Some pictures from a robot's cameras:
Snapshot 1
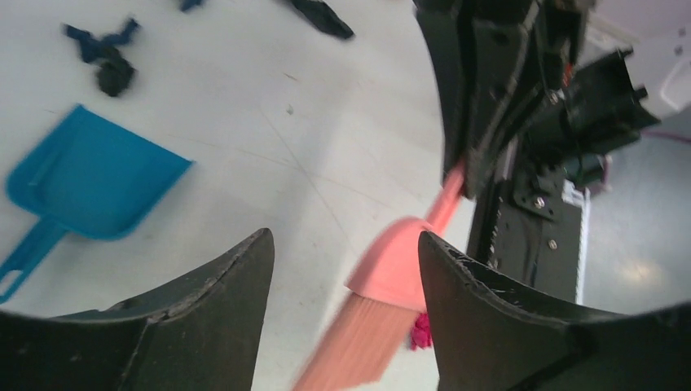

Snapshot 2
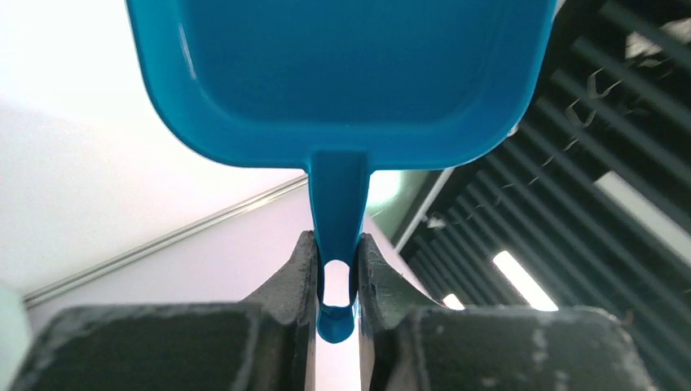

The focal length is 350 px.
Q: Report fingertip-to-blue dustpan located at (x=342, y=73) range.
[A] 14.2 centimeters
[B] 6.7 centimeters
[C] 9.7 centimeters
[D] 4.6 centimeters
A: [B]
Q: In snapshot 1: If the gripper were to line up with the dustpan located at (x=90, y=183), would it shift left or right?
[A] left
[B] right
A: [A]
